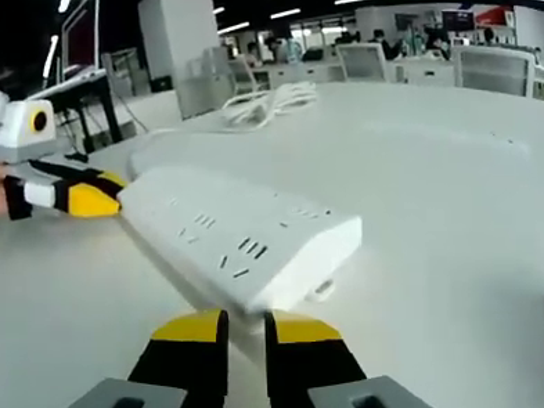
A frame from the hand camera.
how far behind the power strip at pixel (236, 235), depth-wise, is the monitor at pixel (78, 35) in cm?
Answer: 44.6 centimetres.
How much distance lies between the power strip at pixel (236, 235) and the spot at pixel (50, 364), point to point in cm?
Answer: Just about 13.8 centimetres.
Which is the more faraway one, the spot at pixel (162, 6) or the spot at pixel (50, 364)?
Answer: My answer is the spot at pixel (162, 6).
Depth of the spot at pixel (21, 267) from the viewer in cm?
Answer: 19.5 centimetres, roughly.
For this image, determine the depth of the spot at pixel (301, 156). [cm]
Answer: I'd estimate 36.1 centimetres.
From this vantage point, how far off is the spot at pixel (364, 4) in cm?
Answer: I'd say 424.5 centimetres.
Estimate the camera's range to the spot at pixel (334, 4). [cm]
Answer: Roughly 441.7 centimetres from the viewpoint.
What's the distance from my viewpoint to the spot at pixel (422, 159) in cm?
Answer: Maybe 30.6 centimetres.
